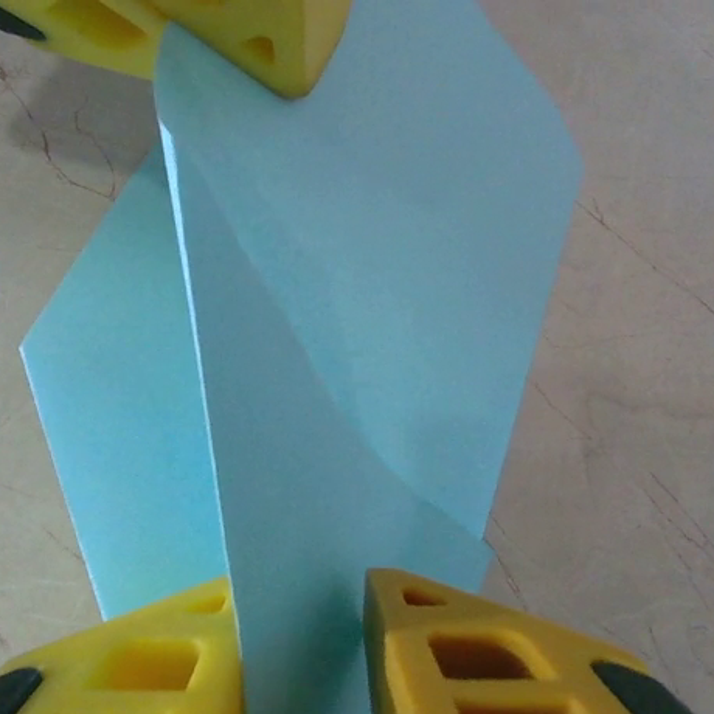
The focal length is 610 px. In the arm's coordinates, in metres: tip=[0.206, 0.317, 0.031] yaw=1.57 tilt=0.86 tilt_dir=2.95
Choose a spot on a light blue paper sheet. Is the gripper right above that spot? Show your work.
Light blue paper sheet: at (110, 348)
Going straight down, the gripper lands at: (314, 604)
Gap right in the image ≈ -0.037 m
Gap up in the image ≈ 0.048 m
Image right, in the arm's axes = (cos(yaw), sin(yaw)) = (cos(1.57), sin(1.57)) = (0.001, 1.000)
Image up, in the arm's axes = (-sin(yaw), cos(yaw)) = (-1.000, 0.001)
Move = gap right · image right + gap up · image up = -0.037 · (0.001, 1.000) + 0.048 · (-1.000, 0.001) = (-0.048, -0.037) m
Goal = tip + move = (0.206, 0.317) + (-0.048, -0.037) = (0.158, 0.280) m
Length of the move = √((-0.048)² + (-0.037)²) = 0.061 m
Lined up (within 0.02 m)? 0.061 ≥ 0.02, so no
